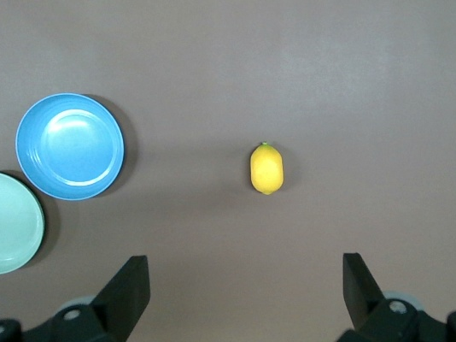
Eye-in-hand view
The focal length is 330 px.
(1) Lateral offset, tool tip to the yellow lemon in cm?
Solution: Around 1.3 centimeters to the right.
